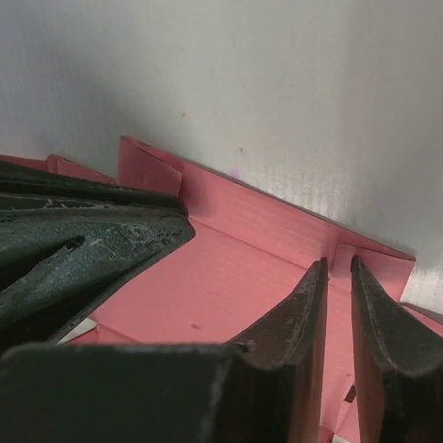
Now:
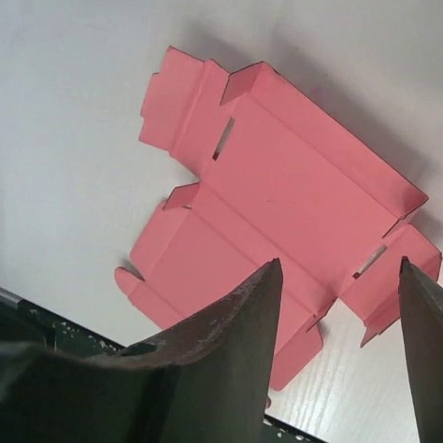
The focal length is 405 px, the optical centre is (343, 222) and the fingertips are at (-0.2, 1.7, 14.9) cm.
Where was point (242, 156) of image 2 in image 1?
[144, 292]
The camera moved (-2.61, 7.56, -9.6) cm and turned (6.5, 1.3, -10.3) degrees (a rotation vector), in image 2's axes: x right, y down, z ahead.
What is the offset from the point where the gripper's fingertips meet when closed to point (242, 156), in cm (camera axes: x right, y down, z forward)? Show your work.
Same point in image 1: (144, 292)
Lens distortion: small
Without the rotation = (144, 292) rotated by (-6.5, -1.3, 10.3) degrees = (114, 302)
Shift in y = 302 - 156 = 146 px
Pixels from centre = 302 - 222 = 80 px
Depth = (focal length * move down - pixels from centre * move ahead) / shift = (405 * 7.56 - 80 * (-9.6)) / 146 = (3061.8 - (-768)) / 146 = 3829.8 / 146 = 26.2 cm
Right of the camera = (x - centre x) * depth / focal length = (242 - 343) * 26.2 / 405 = -6.5 cm
Down from the camera = (y - centre y) * depth / focal length = (156 - 222) * 26.2 / 405 = -4.3 cm
From the fingertips = (right, down, depth) - fingertips = (-6.5, -4.3, 26.2) - (-0.2, 1.7, 14.9) = (-6.3, -6.0, 11.3) cm
Between the fingers? no
